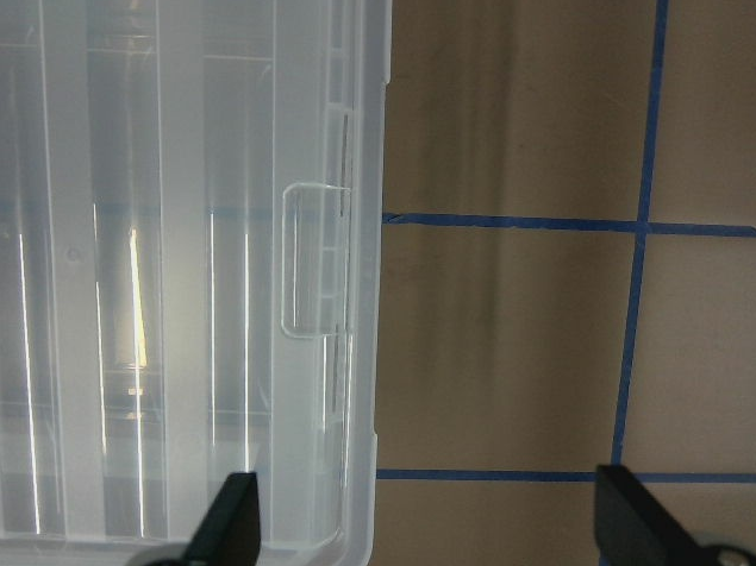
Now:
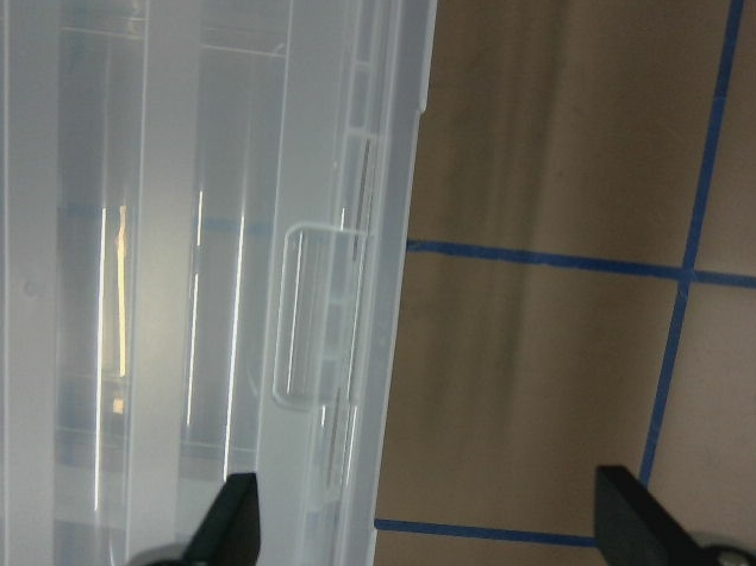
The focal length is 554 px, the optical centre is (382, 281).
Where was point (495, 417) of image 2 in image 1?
[483, 368]
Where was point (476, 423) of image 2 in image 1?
[466, 374]
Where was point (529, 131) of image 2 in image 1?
[490, 110]
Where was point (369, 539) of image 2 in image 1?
[371, 453]
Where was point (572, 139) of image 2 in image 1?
[529, 115]
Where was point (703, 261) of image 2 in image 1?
[655, 214]
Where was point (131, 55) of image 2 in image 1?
[145, 67]
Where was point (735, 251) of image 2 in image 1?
[683, 203]
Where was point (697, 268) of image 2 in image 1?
[650, 220]
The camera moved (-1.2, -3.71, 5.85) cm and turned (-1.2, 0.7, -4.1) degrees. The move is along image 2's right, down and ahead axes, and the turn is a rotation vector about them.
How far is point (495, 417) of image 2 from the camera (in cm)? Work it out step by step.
Same point in image 1: (483, 368)
Lens distortion: small
With the camera's turn undone = (483, 368) rotated by (1.2, -0.7, 4.1) degrees = (470, 363)
Shift in y = 363 - 417 = -54 px
Pixels from centre = 363 - 281 = 82 px
Depth = (focal length · move down - pixels from centre · move ahead) / shift = (554 · (-3.71) - 82 · 5.85) / (-54) = (-2055.34 - 479.7) / (-54) = -2535.04 / (-54) = 46.9 cm
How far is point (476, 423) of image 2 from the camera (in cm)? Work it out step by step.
Same point in image 1: (466, 374)
Lens distortion: small
With the camera's turn undone = (466, 374) rotated by (1.2, -0.7, 4.1) degrees = (452, 367)
Shift in y = 367 - 423 = -56 px
Pixels from centre = 367 - 281 = 86 px
Depth = (focal length · move down - pixels from centre · move ahead) / shift = (554 · (-3.71) - 86 · 5.85) / (-56) = (-2055.34 - 503.1) / (-56) = -2558.44 / (-56) = 45.7 cm
